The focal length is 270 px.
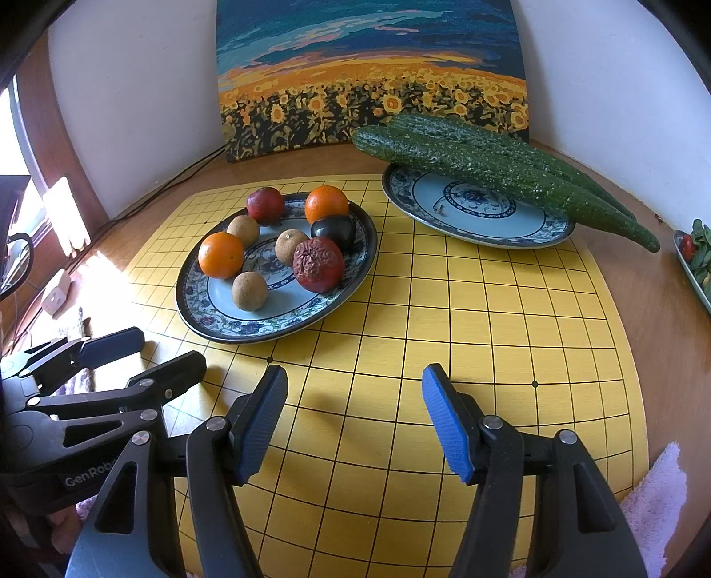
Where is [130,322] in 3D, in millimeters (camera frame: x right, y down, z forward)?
(-192, 20, 173)

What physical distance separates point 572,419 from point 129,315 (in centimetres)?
32.4

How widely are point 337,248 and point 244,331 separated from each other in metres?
0.071

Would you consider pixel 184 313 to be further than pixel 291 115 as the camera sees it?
No

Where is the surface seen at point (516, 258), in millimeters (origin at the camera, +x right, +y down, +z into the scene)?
(115, -29, 171)

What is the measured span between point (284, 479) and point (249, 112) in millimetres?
461

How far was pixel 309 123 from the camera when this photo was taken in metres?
0.342

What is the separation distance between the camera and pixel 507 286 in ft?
0.510

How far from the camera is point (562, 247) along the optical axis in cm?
17.3

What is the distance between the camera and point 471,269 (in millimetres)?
168

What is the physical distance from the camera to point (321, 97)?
12.56 inches

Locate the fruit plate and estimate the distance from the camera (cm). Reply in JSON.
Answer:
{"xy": [222, 327], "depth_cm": 14.9}

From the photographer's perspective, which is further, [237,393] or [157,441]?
[237,393]

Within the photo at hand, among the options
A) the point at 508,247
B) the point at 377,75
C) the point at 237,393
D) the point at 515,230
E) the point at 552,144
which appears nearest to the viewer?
the point at 237,393

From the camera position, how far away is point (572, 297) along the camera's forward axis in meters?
0.143

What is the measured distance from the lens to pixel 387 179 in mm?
220

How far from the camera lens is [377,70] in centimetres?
29.0

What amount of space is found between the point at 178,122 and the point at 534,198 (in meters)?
0.568
